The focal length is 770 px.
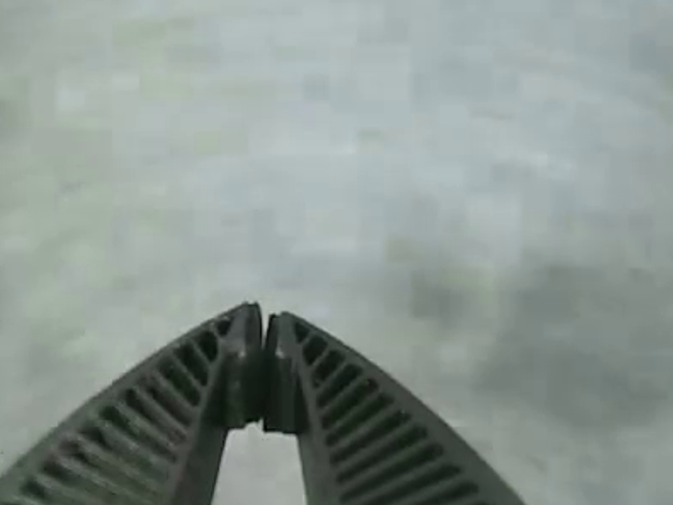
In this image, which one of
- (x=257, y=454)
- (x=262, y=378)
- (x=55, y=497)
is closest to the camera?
(x=55, y=497)

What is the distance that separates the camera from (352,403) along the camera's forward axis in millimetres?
109

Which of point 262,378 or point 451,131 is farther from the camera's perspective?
point 451,131

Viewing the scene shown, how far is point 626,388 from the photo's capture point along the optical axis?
182mm

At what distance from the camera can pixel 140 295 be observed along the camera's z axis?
7.27 inches

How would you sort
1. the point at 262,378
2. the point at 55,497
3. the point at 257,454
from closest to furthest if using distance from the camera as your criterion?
the point at 55,497 → the point at 262,378 → the point at 257,454

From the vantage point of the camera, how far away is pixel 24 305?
0.18 meters

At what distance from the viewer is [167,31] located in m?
0.19

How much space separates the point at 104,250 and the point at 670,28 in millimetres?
149

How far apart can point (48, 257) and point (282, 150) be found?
0.206 ft

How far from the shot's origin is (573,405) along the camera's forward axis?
0.18 meters

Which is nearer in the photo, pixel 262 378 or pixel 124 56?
pixel 262 378

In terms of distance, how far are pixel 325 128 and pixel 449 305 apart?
52 millimetres

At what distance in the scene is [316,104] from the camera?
0.19m

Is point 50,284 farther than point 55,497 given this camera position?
Yes

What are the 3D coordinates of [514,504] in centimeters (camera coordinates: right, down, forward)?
(2.0, 2.8, 8.9)

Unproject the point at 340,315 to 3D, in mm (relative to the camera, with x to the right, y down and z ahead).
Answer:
(1, 15, 184)

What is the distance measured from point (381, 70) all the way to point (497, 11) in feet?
0.11

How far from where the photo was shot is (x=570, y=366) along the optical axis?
0.599 ft

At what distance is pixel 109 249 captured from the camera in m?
0.19

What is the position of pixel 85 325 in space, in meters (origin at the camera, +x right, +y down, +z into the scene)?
(-0.060, 0.018, 0.184)

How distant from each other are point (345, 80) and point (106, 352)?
88 mm
